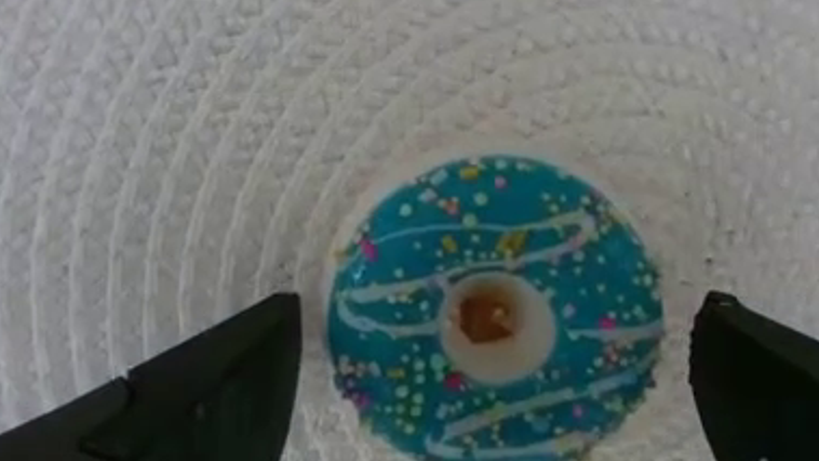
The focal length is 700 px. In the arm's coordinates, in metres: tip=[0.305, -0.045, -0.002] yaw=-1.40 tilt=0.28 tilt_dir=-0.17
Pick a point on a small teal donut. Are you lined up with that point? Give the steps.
Small teal donut: at (495, 343)
Where the gripper would land: (496, 331)
Gap right in the picture ≈ -0.003 m
Gap up in the picture ≈ 0.004 m
Picture right, in the arm's axes = (cos(yaw), sin(yaw)) = (cos(-1.40), sin(-1.40)) = (0.170, -0.985)
Picture up, in the arm's axes = (-sin(yaw), cos(yaw)) = (0.985, 0.170)
Move = gap right · picture right + gap up · picture up = -0.003 · (0.170, -0.985) + 0.004 · (0.985, 0.170) = (0.003, 0.004) m
Goal = tip + move = (0.305, -0.045) + (0.003, 0.004) = (0.308, -0.041) m
Length of the move = √(0.003² + 0.004²) = 0.005 m
Lined up (within 0.02 m)? 0.005 < 0.02, so yes
